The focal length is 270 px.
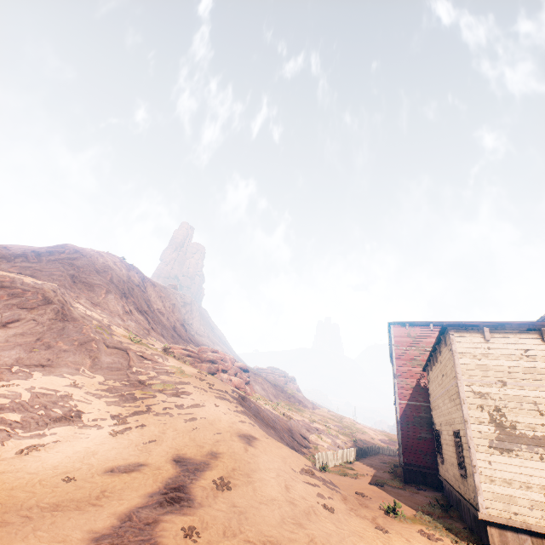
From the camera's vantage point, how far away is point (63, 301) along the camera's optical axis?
23078mm

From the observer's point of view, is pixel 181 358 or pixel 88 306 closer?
pixel 181 358

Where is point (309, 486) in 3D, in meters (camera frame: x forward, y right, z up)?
(10.44, 1.42, -8.20)

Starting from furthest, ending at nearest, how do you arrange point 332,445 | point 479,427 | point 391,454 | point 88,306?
point 391,454 → point 332,445 → point 88,306 → point 479,427

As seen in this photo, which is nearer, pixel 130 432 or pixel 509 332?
pixel 509 332

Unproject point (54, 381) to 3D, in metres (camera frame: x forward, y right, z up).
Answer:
(14.52, -11.64, -5.83)

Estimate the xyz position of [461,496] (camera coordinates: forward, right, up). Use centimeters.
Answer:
(1070, 744, -881)

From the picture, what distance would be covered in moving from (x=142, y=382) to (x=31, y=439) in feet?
22.6

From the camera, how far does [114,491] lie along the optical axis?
7.64 metres

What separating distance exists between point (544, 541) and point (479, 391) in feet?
13.4

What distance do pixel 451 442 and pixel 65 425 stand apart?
17168 mm

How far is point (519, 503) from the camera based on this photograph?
8.48 metres

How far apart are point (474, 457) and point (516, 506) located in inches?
56.4

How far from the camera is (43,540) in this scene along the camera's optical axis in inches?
213

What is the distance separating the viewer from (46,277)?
31.0 meters

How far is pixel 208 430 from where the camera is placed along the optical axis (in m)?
12.9

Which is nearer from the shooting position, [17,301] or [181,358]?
[17,301]

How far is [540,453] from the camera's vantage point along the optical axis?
28.9 ft

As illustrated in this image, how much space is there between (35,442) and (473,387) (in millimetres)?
16666

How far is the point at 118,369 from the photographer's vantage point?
18.3 meters

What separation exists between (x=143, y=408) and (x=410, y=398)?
718 inches

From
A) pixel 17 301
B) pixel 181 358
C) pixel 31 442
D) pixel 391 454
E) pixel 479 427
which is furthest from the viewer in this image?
pixel 391 454

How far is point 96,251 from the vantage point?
4288 centimetres
